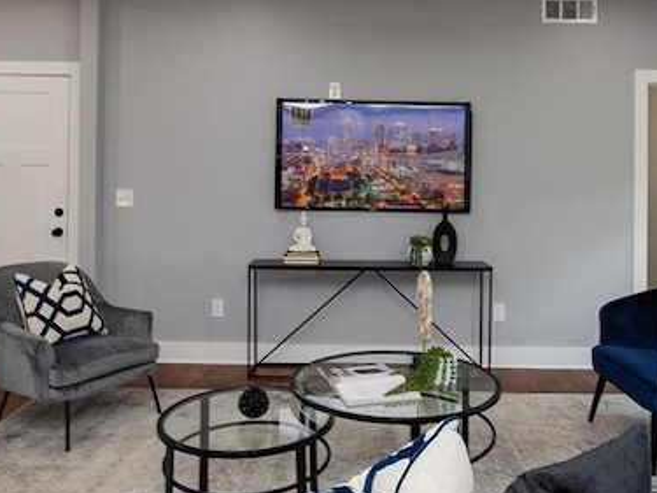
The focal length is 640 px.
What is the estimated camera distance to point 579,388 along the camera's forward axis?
13.4 ft

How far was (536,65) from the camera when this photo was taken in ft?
14.5

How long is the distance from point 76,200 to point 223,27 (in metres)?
1.58

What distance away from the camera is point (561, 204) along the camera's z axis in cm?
449

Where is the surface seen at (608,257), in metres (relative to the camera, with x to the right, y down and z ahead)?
(1.94, 0.07, 4.51)

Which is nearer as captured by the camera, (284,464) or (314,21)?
(284,464)

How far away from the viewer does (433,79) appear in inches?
174

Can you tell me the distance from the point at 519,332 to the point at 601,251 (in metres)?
0.80

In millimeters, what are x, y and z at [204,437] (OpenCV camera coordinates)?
(-434, 662, 2251)

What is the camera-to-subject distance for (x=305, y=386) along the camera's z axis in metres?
2.61

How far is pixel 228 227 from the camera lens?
4469 millimetres

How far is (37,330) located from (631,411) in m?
3.22

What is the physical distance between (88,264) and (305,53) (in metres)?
2.06

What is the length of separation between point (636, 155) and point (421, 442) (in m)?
3.92

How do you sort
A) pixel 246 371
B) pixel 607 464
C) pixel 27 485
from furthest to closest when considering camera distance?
pixel 246 371 > pixel 27 485 > pixel 607 464

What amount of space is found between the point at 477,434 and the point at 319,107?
7.70 feet

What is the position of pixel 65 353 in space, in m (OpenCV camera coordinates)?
(-1.28, 0.52, 3.12)

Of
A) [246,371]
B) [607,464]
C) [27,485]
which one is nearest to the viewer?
[607,464]

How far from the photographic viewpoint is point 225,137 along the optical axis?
4.43m

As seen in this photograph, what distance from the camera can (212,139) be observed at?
4431 mm

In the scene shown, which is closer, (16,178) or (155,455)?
(155,455)

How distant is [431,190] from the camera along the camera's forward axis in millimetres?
4430

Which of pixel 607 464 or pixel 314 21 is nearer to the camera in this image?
pixel 607 464
